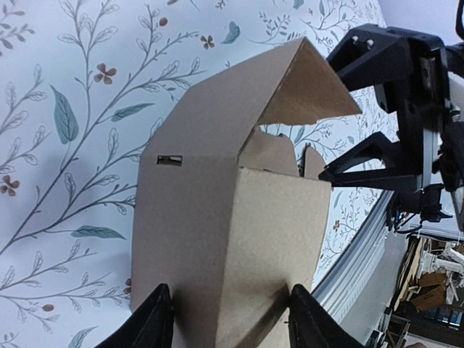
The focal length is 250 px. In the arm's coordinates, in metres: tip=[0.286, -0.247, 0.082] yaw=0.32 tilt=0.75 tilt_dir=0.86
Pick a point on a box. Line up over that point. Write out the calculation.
Box: pixel (229, 225)
Where the gripper would land: (230, 297)
Error right in the picture ≈ -0.014 m
Error up in the picture ≈ 0.038 m
Picture right, in the arm's axes = (cos(yaw), sin(yaw)) = (cos(0.32), sin(0.32)) = (0.949, 0.315)
Picture up, in the arm's axes = (-sin(yaw), cos(yaw)) = (-0.315, 0.949)
Move = error right · picture right + error up · picture up = -0.014 · (0.949, 0.315) + 0.038 · (-0.315, 0.949) = (-0.025, 0.032) m
New position = tip + move = (0.286, -0.247) + (-0.025, 0.032) = (0.261, -0.215) m
Length of the move = √((-0.025)² + 0.032²) = 0.041 m
Lined up before the move (within 0.02 m)? 0.041 ≥ 0.02, so no
